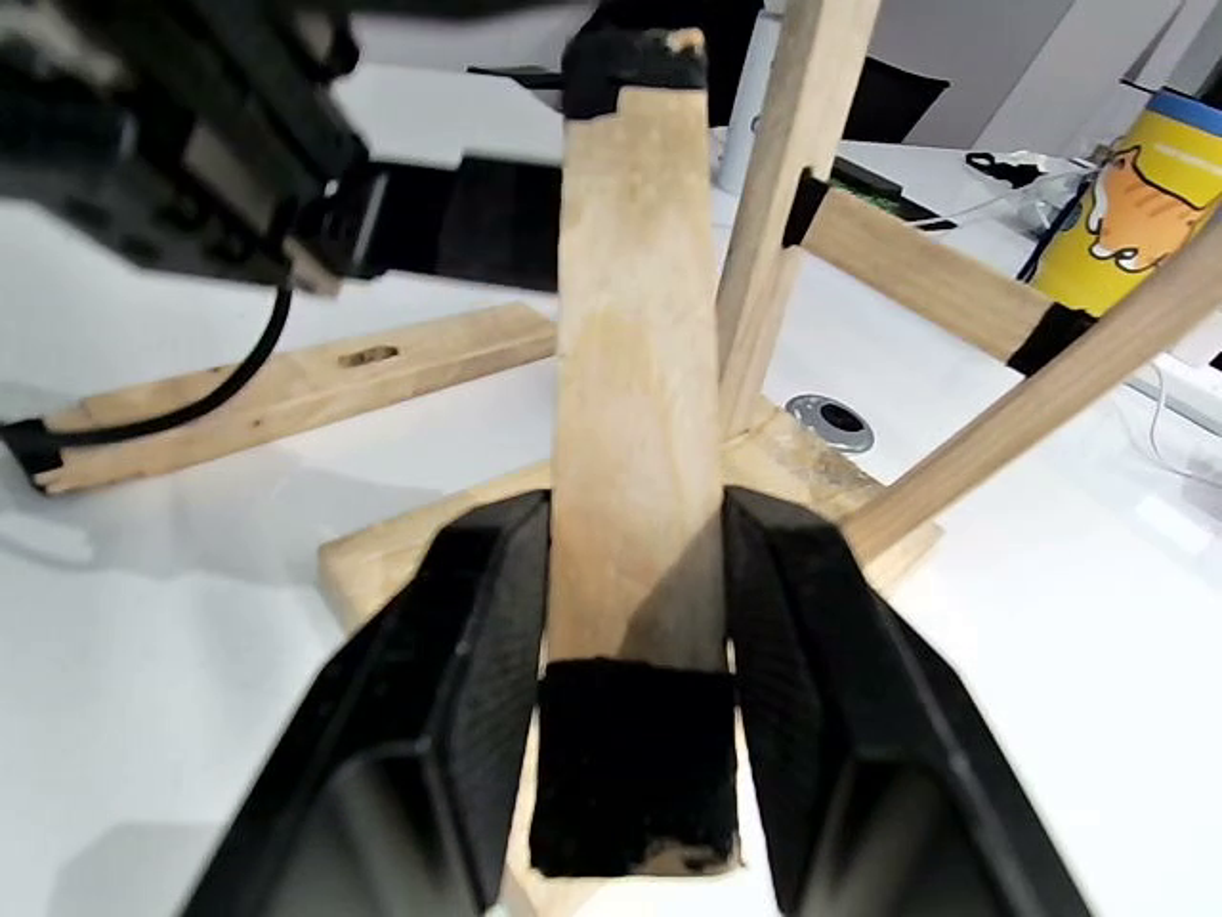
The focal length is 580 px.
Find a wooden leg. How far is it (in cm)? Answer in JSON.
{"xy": [1177, 297], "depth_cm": 16.3}
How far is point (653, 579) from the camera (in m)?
0.088
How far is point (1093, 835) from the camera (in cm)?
21.0
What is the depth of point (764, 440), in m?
0.298
